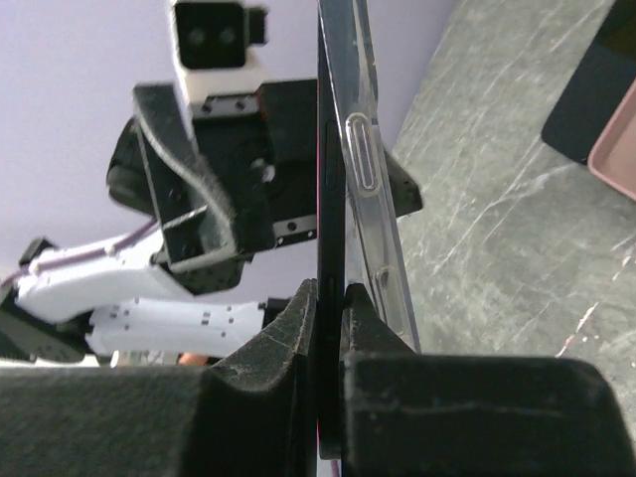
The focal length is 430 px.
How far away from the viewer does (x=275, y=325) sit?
10.3 centimetres

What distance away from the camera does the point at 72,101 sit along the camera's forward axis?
2.277 feet

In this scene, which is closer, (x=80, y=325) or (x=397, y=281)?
(x=397, y=281)

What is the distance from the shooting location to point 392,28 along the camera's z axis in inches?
25.84

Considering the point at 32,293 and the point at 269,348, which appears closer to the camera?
the point at 269,348

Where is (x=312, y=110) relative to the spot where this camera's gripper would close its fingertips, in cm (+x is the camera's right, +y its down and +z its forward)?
(-1.1, -9.9, 12.7)

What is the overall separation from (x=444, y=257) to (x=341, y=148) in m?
0.370

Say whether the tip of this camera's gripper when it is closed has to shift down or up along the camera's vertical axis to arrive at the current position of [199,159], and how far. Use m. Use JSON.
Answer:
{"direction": "up", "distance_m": 0.056}

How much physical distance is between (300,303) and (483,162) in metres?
0.374

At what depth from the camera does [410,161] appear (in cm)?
62.9

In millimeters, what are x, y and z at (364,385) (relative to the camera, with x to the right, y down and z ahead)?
(4, 11, 32)

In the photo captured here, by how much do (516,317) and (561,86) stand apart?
0.197 m

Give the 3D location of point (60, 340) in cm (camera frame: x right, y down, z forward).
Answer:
(-27.4, 10.9, 48.3)

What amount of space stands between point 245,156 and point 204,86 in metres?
0.049

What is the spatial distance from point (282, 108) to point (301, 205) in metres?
0.061

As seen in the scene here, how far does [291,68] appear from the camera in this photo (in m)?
0.674

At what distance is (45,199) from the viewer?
76.7 centimetres

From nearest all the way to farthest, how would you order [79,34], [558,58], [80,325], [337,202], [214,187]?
[337,202], [214,187], [558,58], [80,325], [79,34]

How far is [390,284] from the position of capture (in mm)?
128

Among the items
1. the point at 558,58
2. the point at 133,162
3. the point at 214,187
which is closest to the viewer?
the point at 214,187

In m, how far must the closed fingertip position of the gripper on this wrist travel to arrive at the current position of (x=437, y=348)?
0.309

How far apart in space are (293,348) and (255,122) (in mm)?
213

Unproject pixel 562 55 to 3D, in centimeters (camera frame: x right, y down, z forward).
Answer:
(21.2, -15.9, 35.3)

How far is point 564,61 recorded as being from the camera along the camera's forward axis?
1.145ft

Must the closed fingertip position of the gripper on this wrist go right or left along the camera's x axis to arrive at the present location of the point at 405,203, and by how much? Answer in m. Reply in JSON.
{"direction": "right", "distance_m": 0.036}

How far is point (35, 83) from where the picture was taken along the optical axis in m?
0.681

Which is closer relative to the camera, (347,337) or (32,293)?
(347,337)
